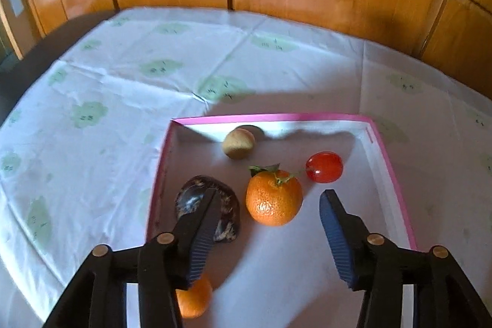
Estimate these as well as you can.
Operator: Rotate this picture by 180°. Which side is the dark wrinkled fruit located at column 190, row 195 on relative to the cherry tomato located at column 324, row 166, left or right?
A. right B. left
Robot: A. right
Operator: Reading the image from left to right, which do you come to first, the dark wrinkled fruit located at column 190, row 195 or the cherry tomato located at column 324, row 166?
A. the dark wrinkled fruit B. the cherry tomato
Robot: A. the dark wrinkled fruit
